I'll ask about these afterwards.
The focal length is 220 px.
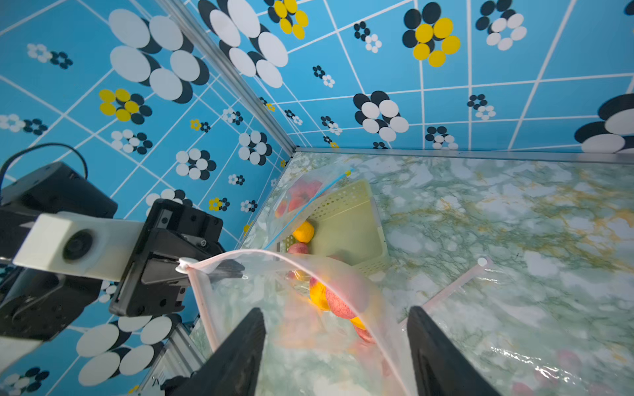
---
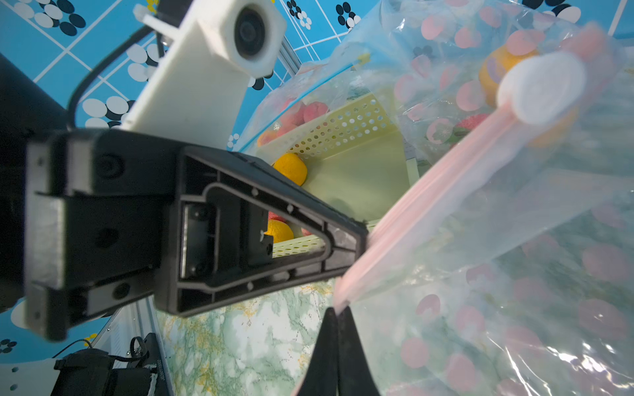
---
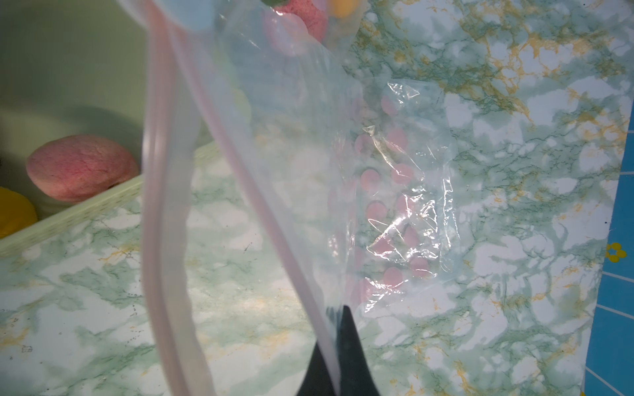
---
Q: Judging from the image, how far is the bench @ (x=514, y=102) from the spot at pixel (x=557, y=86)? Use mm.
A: 85 millimetres
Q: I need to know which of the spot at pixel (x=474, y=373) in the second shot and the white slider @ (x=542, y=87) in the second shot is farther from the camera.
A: the spot at pixel (x=474, y=373) in the second shot
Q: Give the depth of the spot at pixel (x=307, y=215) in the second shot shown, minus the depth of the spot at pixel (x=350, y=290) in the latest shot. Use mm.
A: -194 millimetres
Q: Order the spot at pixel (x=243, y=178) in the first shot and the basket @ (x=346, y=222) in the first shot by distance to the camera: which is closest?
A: the basket @ (x=346, y=222) in the first shot
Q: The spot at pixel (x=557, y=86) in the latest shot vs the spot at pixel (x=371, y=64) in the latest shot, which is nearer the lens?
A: the spot at pixel (x=371, y=64) in the latest shot
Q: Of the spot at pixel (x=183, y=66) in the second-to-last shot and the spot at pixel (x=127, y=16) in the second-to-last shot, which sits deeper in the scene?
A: the spot at pixel (x=127, y=16) in the second-to-last shot
